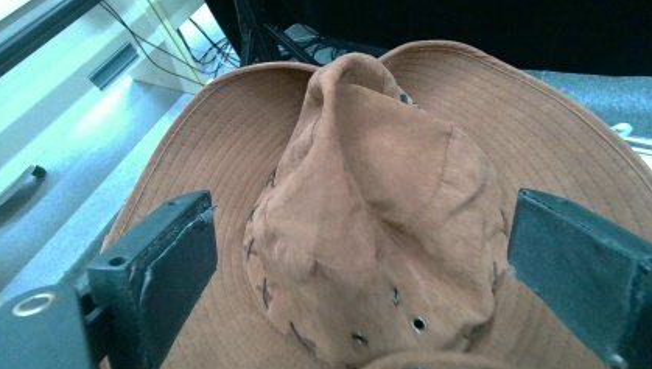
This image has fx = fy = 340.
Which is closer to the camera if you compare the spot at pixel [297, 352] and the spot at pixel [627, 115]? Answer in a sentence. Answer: Of the spot at pixel [297, 352] and the spot at pixel [627, 115], nearest the camera position is the spot at pixel [297, 352].
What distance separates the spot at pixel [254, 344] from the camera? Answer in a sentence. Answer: By my estimate, the spot at pixel [254, 344] is 200 millimetres from the camera.
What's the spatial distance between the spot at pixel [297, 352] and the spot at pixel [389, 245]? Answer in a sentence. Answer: The estimated distance from the spot at pixel [389, 245] to the spot at pixel [297, 352] is 84 millimetres.
